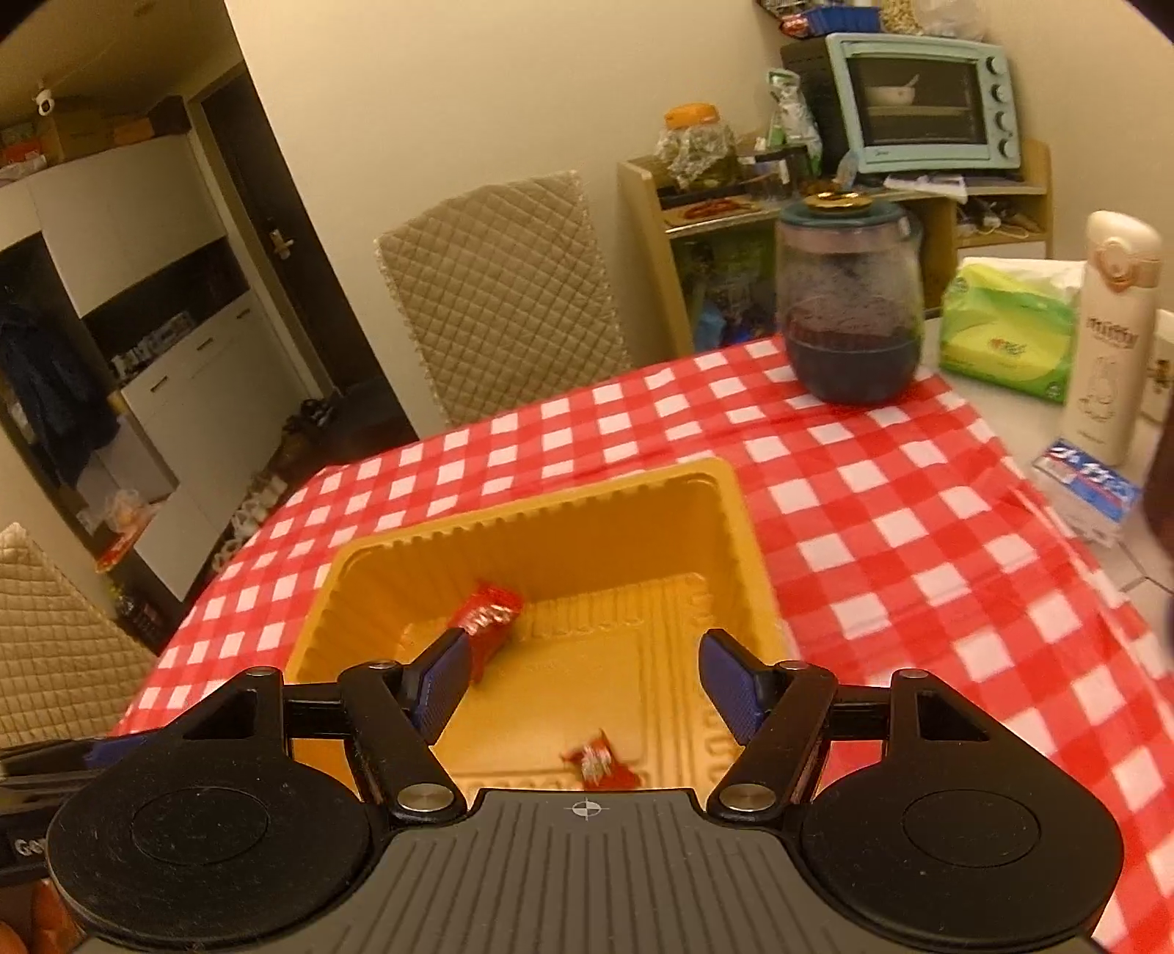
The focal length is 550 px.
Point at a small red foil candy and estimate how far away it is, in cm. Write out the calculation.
Location: (486, 614)
Edge pixels: (455, 613), (503, 643)
Size in pixels = sqrt((503 - 455)^2 + (643 - 613)^2) = 57 px
True size: about 3.4 cm
Depth = focal length * true size / size in pixels = 550 * 3.4 / 57 = 32.8 cm
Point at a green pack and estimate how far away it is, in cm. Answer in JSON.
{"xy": [1009, 323], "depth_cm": 34.7}
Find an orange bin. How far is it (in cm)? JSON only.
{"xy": [625, 568], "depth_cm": 34.0}
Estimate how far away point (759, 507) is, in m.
0.360
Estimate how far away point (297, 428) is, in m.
2.623
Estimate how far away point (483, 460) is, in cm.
51.8
